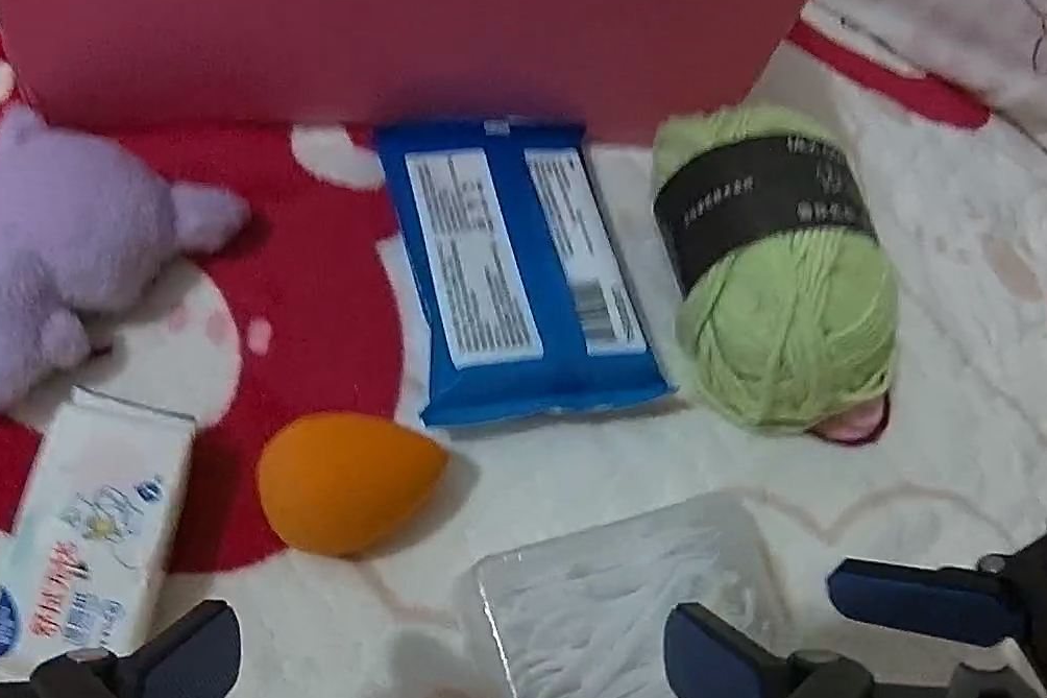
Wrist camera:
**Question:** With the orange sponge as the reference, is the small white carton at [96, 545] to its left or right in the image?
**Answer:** left

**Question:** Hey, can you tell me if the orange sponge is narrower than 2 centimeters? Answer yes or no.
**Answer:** no

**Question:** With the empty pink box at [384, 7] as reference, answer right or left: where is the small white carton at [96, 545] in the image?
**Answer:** left

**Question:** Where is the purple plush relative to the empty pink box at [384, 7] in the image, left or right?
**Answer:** left

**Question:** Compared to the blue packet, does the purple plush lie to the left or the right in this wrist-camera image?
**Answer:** left

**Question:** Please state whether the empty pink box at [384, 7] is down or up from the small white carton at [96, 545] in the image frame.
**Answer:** up

